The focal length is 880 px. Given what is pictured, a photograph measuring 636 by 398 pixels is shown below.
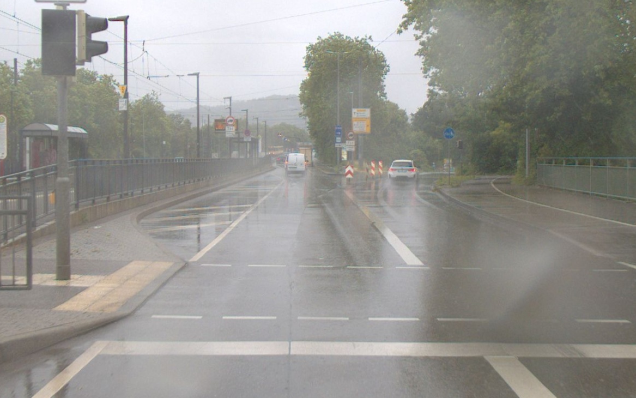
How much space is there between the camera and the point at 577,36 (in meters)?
35.2

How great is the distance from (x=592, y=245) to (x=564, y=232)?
1.73 m

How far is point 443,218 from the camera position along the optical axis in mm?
47079

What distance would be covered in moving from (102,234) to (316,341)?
30.9 feet

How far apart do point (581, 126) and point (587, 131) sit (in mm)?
354

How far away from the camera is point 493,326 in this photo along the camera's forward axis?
26.7 ft

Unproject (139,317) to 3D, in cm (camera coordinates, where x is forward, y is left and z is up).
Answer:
(847, 170, -107)

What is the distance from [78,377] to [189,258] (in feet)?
22.5

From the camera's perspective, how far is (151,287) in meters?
10.1

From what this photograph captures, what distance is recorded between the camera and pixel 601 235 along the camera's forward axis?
16539 millimetres

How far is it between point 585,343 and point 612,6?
33.3 m

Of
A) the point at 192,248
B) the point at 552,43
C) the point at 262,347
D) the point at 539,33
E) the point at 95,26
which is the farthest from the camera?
the point at 539,33

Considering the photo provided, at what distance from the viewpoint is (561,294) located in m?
9.98

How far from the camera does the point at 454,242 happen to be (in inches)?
1860

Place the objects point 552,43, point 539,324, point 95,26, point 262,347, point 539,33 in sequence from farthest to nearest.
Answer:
point 539,33 → point 552,43 → point 95,26 → point 539,324 → point 262,347

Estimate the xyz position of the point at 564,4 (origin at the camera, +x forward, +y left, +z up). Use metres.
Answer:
(34.10, -9.67, 7.28)

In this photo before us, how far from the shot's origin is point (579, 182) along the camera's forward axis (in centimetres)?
3275

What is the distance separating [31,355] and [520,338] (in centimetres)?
402

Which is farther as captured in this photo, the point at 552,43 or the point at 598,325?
the point at 552,43

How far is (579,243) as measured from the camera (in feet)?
52.5

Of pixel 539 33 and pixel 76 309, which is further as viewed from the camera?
pixel 539 33

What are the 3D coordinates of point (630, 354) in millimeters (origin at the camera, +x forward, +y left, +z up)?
(7077, -2503, -1182)

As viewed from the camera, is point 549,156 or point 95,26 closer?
point 95,26
